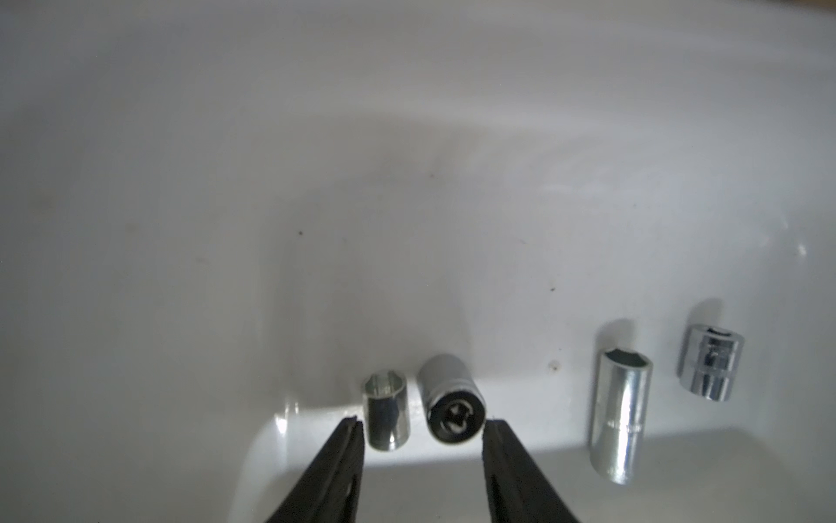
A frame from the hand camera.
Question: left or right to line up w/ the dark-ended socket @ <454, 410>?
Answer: right

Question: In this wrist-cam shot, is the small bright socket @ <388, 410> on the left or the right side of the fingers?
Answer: left

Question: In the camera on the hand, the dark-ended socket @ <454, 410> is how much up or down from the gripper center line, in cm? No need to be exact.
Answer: up by 1

